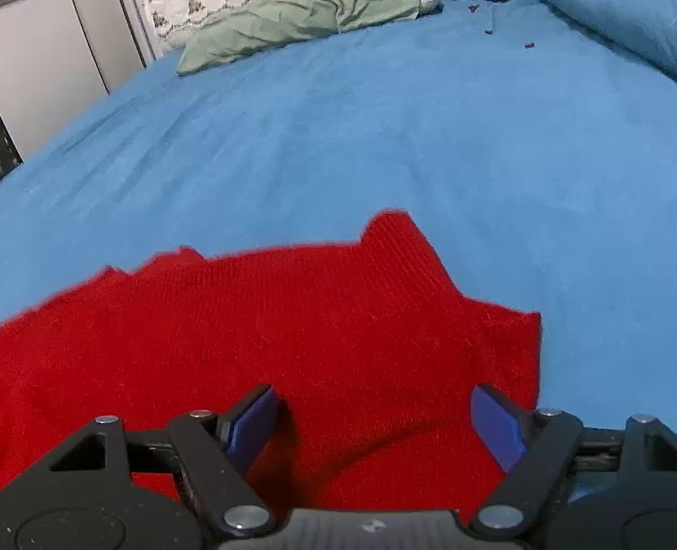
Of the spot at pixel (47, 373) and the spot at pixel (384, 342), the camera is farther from the spot at pixel (47, 373).
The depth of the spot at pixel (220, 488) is 6.7 cm.
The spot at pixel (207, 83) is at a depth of 71.7 cm.
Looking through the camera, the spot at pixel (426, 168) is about 26.8 cm away.
